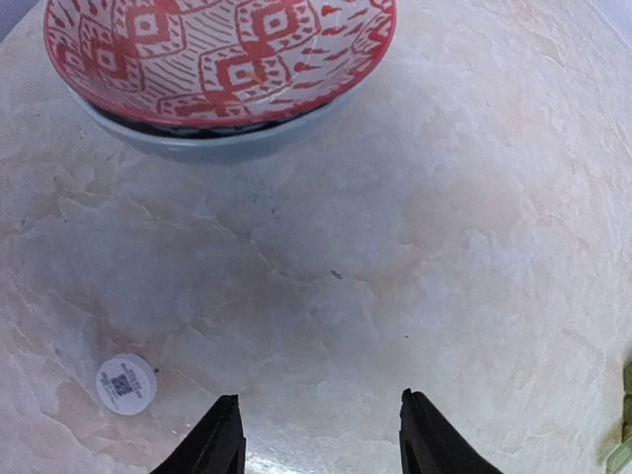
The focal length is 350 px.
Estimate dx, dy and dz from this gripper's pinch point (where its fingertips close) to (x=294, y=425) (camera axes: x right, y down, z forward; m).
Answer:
(-0.011, 0.034, 0.048)

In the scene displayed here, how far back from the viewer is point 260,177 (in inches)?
6.10

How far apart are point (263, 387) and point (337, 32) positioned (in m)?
0.147

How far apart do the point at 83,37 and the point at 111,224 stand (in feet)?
0.272

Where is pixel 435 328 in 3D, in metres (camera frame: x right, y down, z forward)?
(0.059, 0.045, 0.162)

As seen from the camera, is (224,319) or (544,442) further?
(544,442)

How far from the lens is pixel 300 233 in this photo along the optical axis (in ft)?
0.509

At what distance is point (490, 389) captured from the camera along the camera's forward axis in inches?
6.45

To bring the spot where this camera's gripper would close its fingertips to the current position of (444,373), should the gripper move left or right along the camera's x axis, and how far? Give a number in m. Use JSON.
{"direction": "right", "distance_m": 0.063}

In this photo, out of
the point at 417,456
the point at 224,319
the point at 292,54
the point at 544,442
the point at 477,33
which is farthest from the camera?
the point at 477,33

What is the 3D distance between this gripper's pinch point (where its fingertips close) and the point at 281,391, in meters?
0.055

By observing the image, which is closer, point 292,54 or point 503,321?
point 292,54

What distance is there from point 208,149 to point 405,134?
4.59 inches

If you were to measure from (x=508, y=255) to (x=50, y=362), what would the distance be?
0.243 m

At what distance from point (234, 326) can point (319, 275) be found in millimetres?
44

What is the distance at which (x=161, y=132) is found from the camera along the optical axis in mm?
85

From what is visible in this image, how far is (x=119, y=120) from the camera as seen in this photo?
0.275 ft

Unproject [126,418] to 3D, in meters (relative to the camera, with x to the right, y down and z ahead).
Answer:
(-0.086, 0.082, 0.128)

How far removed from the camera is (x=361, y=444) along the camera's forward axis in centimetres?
14.7

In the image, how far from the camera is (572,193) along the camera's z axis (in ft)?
0.645

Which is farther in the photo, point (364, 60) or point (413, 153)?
point (413, 153)

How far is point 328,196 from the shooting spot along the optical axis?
0.160 m

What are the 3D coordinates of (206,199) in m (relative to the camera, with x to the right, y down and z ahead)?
(-0.049, -0.017, 0.149)

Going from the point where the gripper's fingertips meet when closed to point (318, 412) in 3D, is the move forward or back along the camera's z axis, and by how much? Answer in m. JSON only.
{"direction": "forward", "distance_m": 0.051}

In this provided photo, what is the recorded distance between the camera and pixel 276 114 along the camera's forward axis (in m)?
0.085

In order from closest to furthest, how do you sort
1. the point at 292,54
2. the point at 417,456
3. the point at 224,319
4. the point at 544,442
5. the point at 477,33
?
the point at 417,456 < the point at 292,54 < the point at 224,319 < the point at 544,442 < the point at 477,33

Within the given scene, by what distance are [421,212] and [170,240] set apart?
0.119 meters
